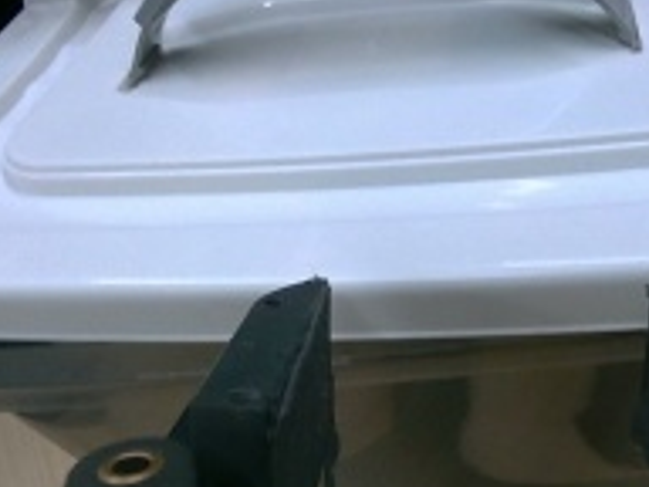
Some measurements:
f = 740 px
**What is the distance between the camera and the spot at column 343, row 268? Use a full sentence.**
Along the camera's viewing axis, the spot at column 343, row 268 is 11.2 centimetres out.

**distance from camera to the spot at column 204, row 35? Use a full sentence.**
Along the camera's viewing axis, the spot at column 204, row 35 is 21.7 centimetres out.

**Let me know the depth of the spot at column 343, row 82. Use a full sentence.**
The camera sees the spot at column 343, row 82 at a depth of 18.3 centimetres.

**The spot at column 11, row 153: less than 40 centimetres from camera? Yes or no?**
Yes.

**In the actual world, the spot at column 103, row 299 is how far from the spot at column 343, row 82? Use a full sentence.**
A string stretched from the spot at column 103, row 299 to the spot at column 343, row 82 would measure 8.4 centimetres.

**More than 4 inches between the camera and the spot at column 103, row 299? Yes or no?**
Yes.

